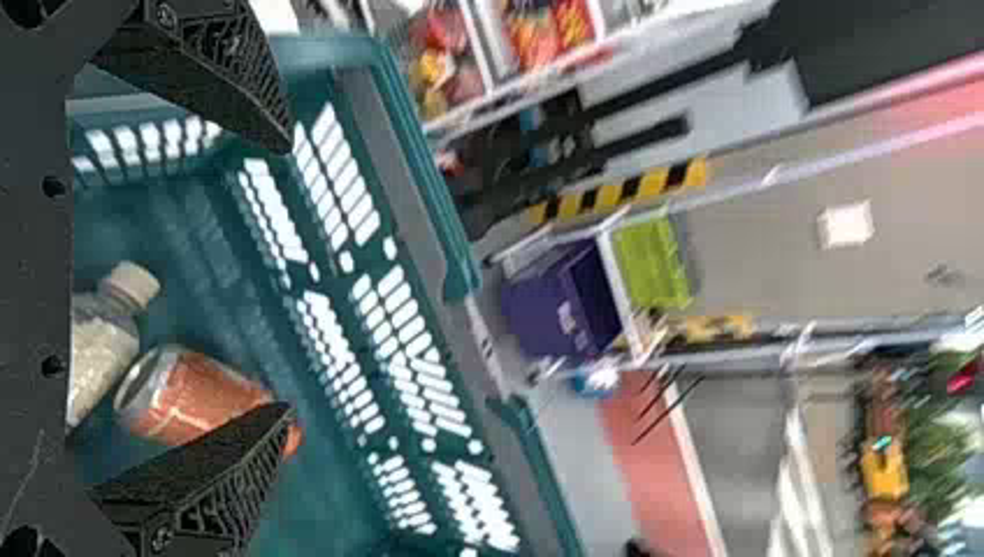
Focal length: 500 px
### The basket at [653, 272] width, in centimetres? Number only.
19.6

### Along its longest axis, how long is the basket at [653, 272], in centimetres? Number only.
31.5

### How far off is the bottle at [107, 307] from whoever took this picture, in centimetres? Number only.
34.3

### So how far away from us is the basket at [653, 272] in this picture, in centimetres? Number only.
176.5

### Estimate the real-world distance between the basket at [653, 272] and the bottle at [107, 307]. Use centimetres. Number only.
164.7

